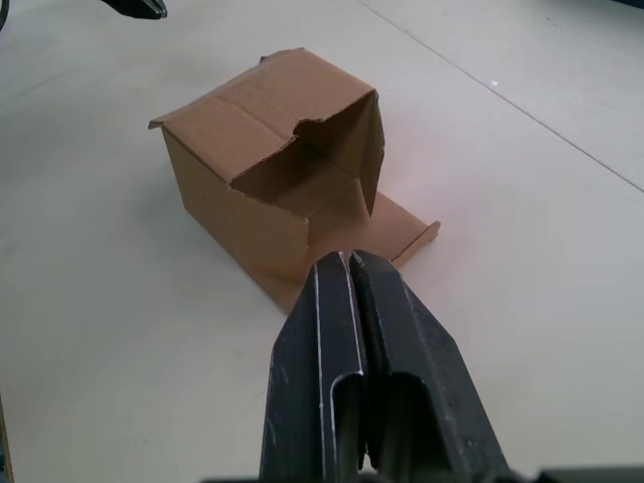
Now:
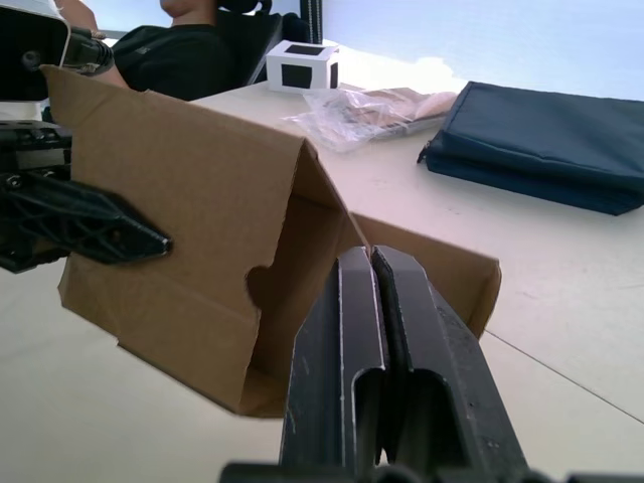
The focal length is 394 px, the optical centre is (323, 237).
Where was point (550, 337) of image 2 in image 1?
[623, 157]
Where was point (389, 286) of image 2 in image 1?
on the gripper
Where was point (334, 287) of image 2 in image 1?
on the gripper
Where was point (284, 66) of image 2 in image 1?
out of view
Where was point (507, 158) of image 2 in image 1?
out of view
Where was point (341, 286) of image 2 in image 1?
on the gripper
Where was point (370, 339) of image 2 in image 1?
on the gripper
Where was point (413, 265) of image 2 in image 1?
on the gripper
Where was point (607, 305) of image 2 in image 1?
out of view
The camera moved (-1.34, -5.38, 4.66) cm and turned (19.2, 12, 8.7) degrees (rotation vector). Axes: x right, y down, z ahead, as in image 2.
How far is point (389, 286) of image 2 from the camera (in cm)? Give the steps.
Match in image 1: it moves with the camera, so can't triangulate
Depth ~ 7.5 cm
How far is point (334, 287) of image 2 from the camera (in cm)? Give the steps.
Match in image 1: it moves with the camera, so can't triangulate
Depth ~ 7.5 cm
